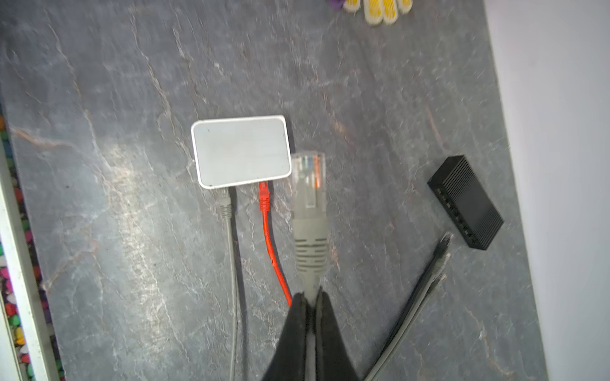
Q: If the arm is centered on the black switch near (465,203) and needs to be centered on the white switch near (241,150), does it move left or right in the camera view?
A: left
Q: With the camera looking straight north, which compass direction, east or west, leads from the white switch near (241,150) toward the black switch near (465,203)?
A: east
